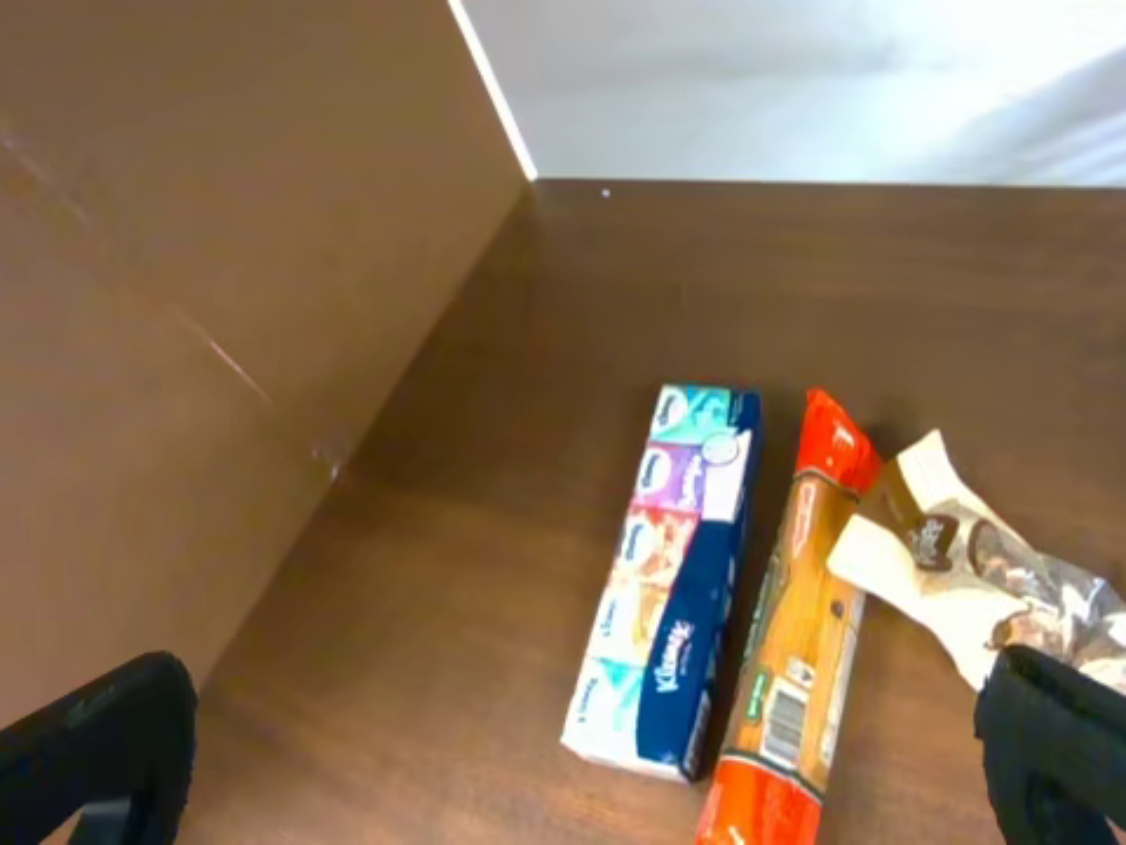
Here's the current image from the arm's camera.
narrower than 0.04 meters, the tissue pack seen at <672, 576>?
nope
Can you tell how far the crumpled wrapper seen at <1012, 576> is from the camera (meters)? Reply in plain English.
The distance from the camera to the crumpled wrapper seen at <1012, 576> is 0.438 meters.
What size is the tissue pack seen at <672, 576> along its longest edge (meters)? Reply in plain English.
Based on the photo, the length of the tissue pack seen at <672, 576> is estimated at 0.266 meters.
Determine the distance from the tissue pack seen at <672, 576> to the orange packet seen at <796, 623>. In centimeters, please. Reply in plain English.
Between the tissue pack seen at <672, 576> and the orange packet seen at <796, 623>, the distance is 8.4 centimeters.
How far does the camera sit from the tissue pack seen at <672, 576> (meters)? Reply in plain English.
The depth of the tissue pack seen at <672, 576> is 0.488 meters.
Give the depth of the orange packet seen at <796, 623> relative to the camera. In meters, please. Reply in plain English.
In this image, the depth of the orange packet seen at <796, 623> is roughly 0.444 meters.
